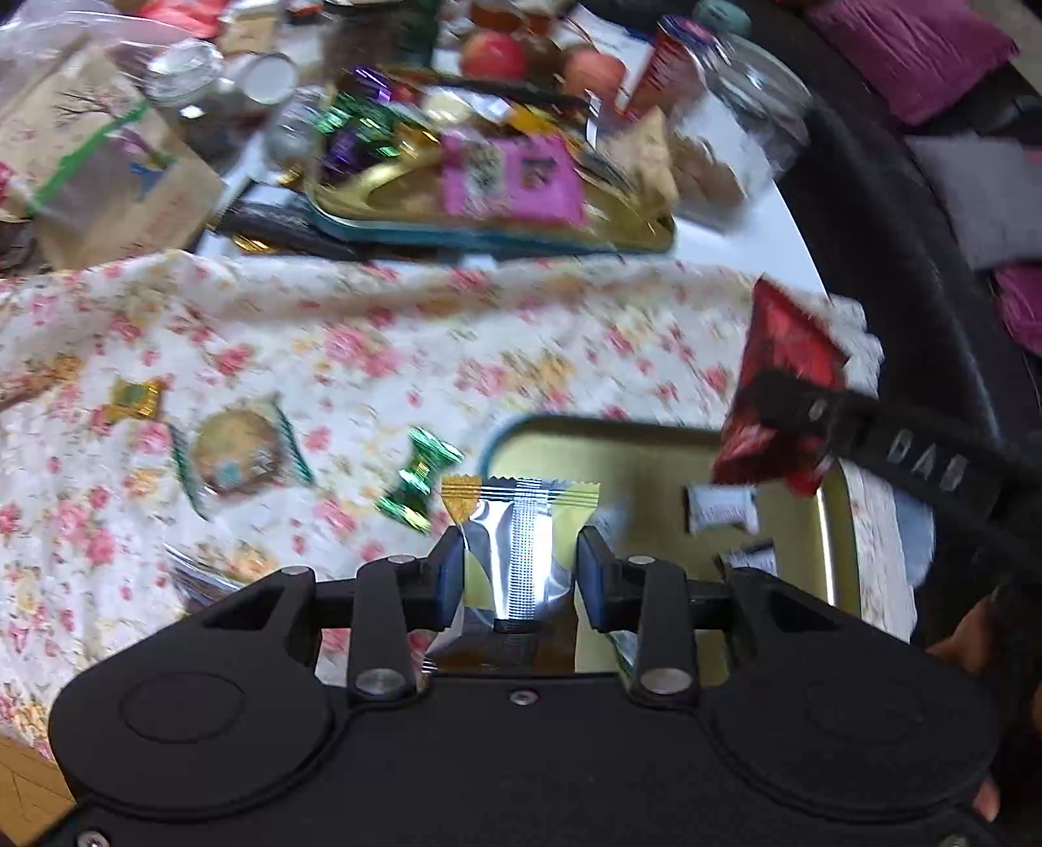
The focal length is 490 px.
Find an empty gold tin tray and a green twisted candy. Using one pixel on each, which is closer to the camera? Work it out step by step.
Empty gold tin tray: pixel (657, 450), depth ≈ 33.7 cm
Green twisted candy: pixel (421, 479), depth ≈ 28.8 cm
Comparison: 28.8 < 33.7
Closer to the camera: green twisted candy
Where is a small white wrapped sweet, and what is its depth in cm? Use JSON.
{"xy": [719, 509], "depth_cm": 32.7}
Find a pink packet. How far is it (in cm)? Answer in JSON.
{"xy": [515, 180], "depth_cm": 32.0}
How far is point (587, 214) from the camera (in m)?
0.355
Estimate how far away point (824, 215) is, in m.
0.758
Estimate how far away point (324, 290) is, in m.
0.278
